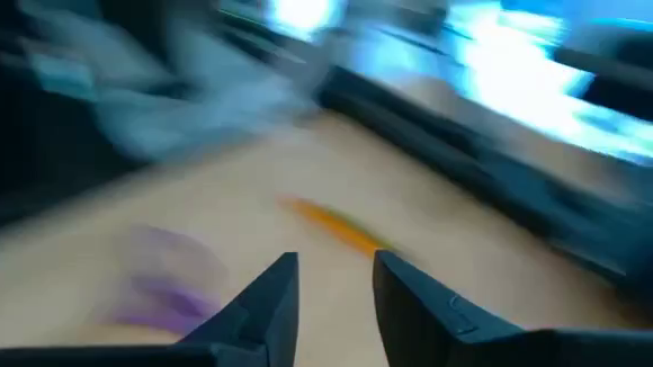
| fingertip-to-orange pencil located at (340, 229) lateral offset | right by 2.7 cm |
| the orange pencil located at (340, 229) distance along gripper axis | 19.6 cm |
